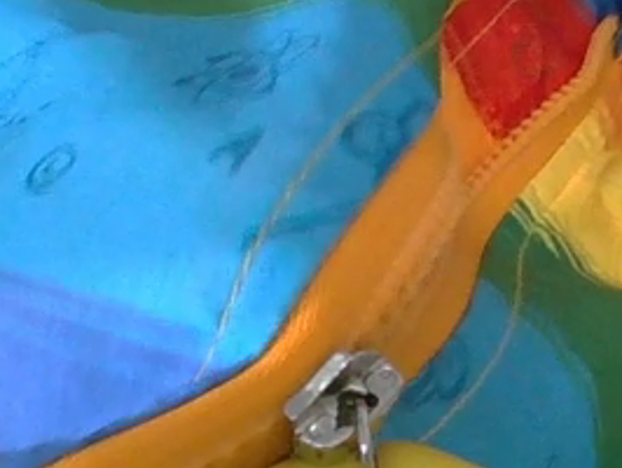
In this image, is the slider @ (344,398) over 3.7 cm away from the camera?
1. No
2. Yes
2
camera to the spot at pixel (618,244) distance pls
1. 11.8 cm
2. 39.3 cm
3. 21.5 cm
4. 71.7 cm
3
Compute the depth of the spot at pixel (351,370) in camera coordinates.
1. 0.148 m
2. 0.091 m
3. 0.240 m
2
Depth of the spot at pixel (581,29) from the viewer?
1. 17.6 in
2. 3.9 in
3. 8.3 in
3
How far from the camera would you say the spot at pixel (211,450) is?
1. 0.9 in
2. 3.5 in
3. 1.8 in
2
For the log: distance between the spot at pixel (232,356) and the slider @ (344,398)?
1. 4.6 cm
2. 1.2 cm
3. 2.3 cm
2
